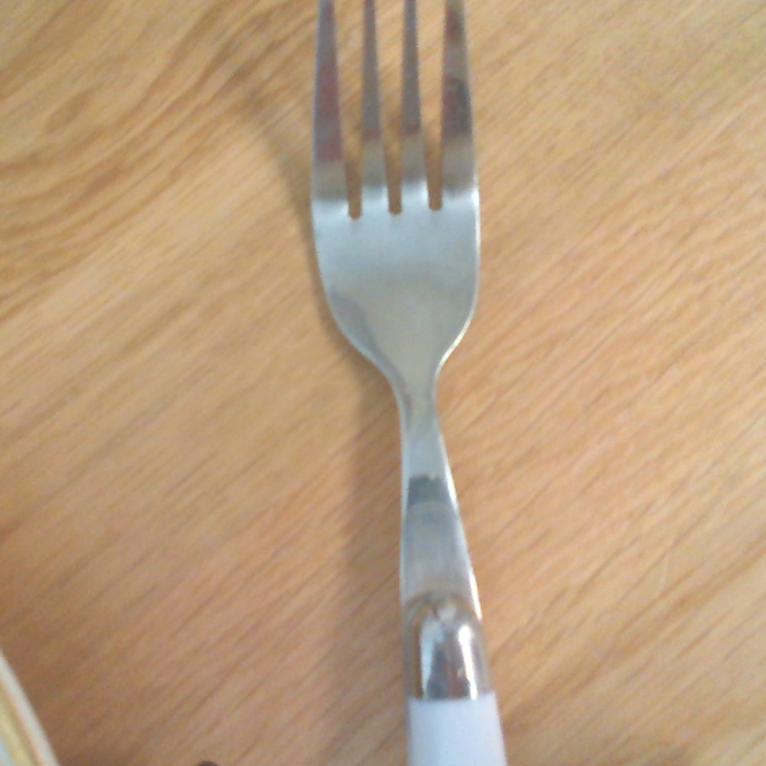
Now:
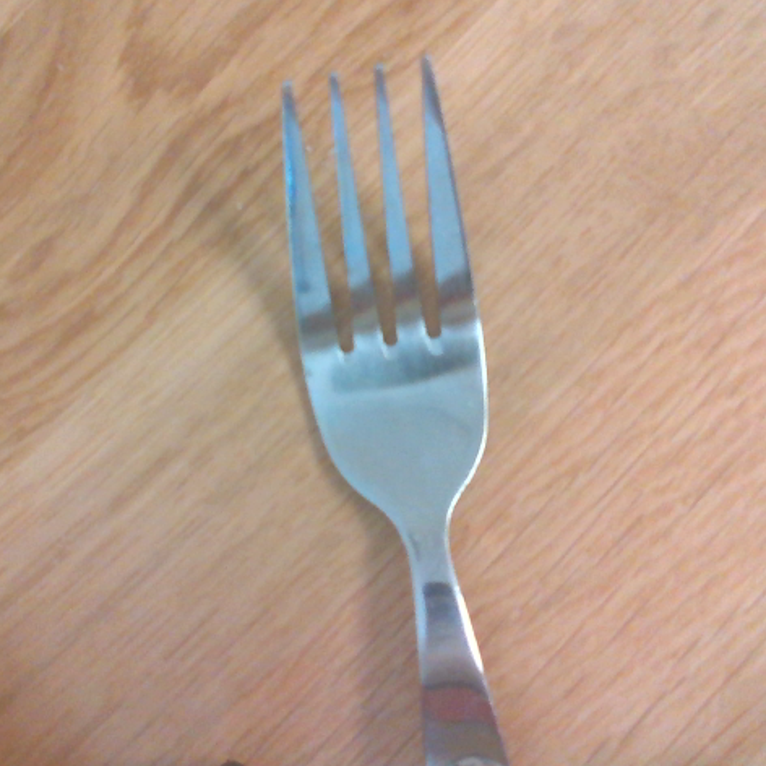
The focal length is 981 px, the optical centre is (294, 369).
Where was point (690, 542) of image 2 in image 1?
[652, 412]
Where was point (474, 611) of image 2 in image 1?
[454, 464]
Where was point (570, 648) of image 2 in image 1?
[537, 501]
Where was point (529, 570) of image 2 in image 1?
[506, 429]
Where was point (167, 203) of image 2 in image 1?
[195, 72]
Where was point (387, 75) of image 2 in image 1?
out of view
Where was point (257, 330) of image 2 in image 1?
[271, 196]
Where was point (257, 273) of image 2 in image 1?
[274, 143]
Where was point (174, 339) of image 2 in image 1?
[193, 199]
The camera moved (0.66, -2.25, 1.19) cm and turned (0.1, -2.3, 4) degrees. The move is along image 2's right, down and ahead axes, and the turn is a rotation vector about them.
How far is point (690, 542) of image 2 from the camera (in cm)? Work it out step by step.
In image 1: (652, 412)
Lens distortion: small
Corrected for the turn = (652, 412) rotated by (-0.1, 2.3, -4) degrees = (700, 388)
Parallax in y = 388 − 542 = -154 px
Pixels from centre = 388 − 369 = 19 px
Depth = (focal length × move down − pixels from centre × move ahead) ÷ parallax = (981 × (-2.25) − 19 × 1.19) ÷ (-154) = (-2207.25 − 22.61) ÷ (-154) = -2229.86 ÷ (-154) = 14.5 cm
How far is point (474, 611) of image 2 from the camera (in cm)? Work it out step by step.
In image 1: (454, 464)
Lens distortion: small
Corrected for the turn = (454, 464) rotated by (-0.1, 2.3, -4) degrees = (501, 454)
Parallax in y = 454 − 611 = -157 px
Pixels from centre = 454 − 369 = 85 px
Depth = (focal length × move down − pixels from centre × move ahead) ÷ parallax = (981 × (-2.25) − 85 × 1.19) ÷ (-157) = (-2207.25 − 101.15) ÷ (-157) = -2308.4 ÷ (-157) = 14.7 cm
